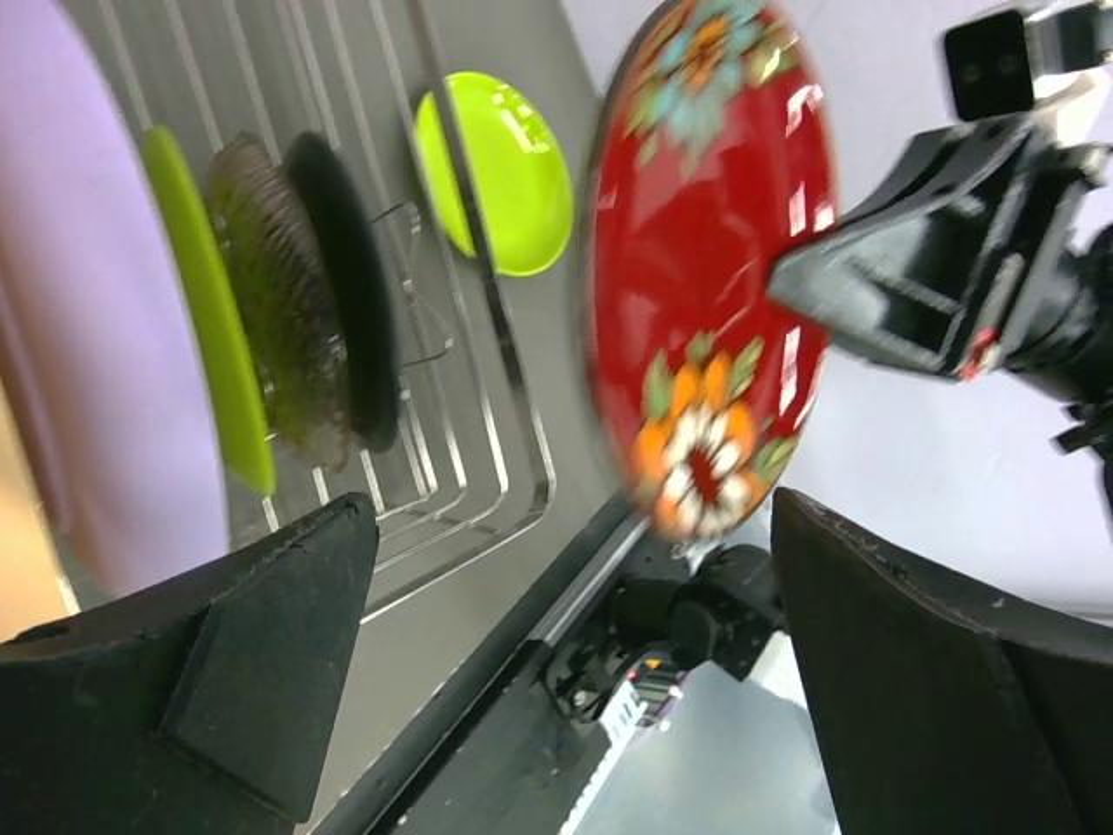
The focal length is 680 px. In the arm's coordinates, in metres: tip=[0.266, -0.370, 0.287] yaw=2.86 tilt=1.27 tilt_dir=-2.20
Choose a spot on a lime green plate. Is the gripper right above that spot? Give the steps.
Lime green plate: at (233, 383)
Spot straight below the gripper: (169, 548)
Offset right in the picture: about -0.029 m (as if seen from straight overhead; perspective puts the point's pixel right of the landing spot)
Offset up in the picture: about 0.047 m
Picture right, in the arm's axes = (cos(yaw), sin(yaw)) = (cos(2.86), sin(2.86)) = (-0.961, 0.278)
Picture up, in the arm's axes = (-sin(yaw), cos(yaw)) = (-0.278, -0.961)
Move = offset right * picture right + offset up * picture up = -0.029 * (-0.961, 0.278) + 0.047 * (-0.278, -0.961) = (0.015, -0.053) m
Goal = tip + move = (0.266, -0.370) + (0.015, -0.053) = (0.281, -0.423) m
Length of the move = sqrt(0.015^2 + (-0.053)^2) = 0.055 m
Lined up (within 0.02 m)? 0.055 >= 0.02, so no
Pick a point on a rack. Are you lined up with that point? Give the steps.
Rack: at (214, 70)
Spot straight below the gripper: (169, 548)
Offset right in the picture: about -0.016 m (as if seen from straight overhead; perspective puts the point's pixel right of the landing spot)
Offset up in the picture: about 0.257 m
Picture right, in the arm's axes = (cos(yaw), sin(yaw)) = (cos(2.86), sin(2.86)) = (-0.961, 0.278)
Picture up, in the arm's axes = (-sin(yaw), cos(yaw)) = (-0.278, -0.961)
Move = offset right * picture right + offset up * picture up = -0.016 * (-0.961, 0.278) + 0.257 * (-0.278, -0.961) = (-0.056, -0.251) m
Goal = tip + move = (0.266, -0.370) + (-0.056, -0.251) = (0.210, -0.621) m
Length of the move = sqrt((-0.056)^2 + (-0.251)^2) = 0.257 m
Lined up (within 0.02 m)? 0.257 >= 0.02, so no
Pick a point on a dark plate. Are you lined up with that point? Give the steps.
Dark plate: at (319, 178)
Spot straight below the gripper: (169, 548)
Offset right in the picture: about -0.004 m
Offset up in the picture: about 0.140 m
Picture right, in the arm's axes = (cos(yaw), sin(yaw)) = (cos(2.86), sin(2.86)) = (-0.961, 0.278)
Picture up, in the arm's axes = (-sin(yaw), cos(yaw)) = (-0.278, -0.961)
Move = offset right * picture right + offset up * picture up = -0.004 * (-0.961, 0.278) + 0.140 * (-0.278, -0.961) = (-0.035, -0.136) m
Goal = tip + move = (0.266, -0.370) + (-0.035, -0.136) = (0.231, -0.506) m
Length of the move = sqrt((-0.035)^2 + (-0.136)^2) = 0.140 m
Lined up (within 0.02 m)? 0.140 >= 0.02, so no
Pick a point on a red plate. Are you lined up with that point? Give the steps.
Red plate: at (713, 178)
Spot straight below the gripper: (169, 548)
Offset right in the picture: about 0.053 m
Offset up in the picture: about 0.102 m
Picture right, in the arm's axes = (cos(yaw), sin(yaw)) = (cos(2.86), sin(2.86)) = (-0.961, 0.278)
Picture up, in the arm's axes = (-sin(yaw), cos(yaw)) = (-0.278, -0.961)
Move = offset right * picture right + offset up * picture up = 0.053 * (-0.961, 0.278) + 0.102 * (-0.278, -0.961) = (-0.079, -0.083) m
Goal = tip + move = (0.266, -0.370) + (-0.079, -0.083) = (0.187, -0.453) m
Length of the move = sqrt((-0.079)^2 + (-0.083)^2) = 0.115 m
Lined up (within 0.02 m)? 0.115 >= 0.02, so no
